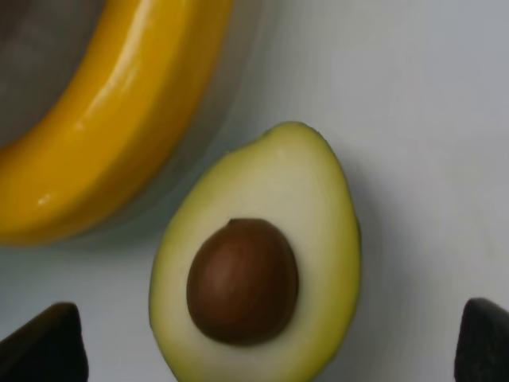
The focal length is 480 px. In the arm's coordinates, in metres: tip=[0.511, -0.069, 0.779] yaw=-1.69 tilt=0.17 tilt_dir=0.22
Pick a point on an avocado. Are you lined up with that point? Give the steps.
Avocado: pixel (258, 267)
Where the gripper would land: (271, 303)
Offset right in the image ≈ -0.003 m
Offset up in the image ≈ 0.010 m
Image right, in the arm's axes = (cos(yaw), sin(yaw)) = (cos(-1.69), sin(-1.69)) = (-0.119, -0.993)
Image up, in the arm's axes = (-sin(yaw), cos(yaw)) = (0.993, -0.119)
Move = offset right · image right + offset up · image up = -0.003 · (-0.119, -0.993) + 0.010 · (0.993, -0.119) = (0.010, 0.002) m
Goal = tip + move = (0.511, -0.069) + (0.010, 0.002) = (0.521, -0.067) m
Distance to move = √(0.010² + 0.002²) = 0.010 m
Lined up (within 0.02 m)? 0.010 < 0.02, so yes
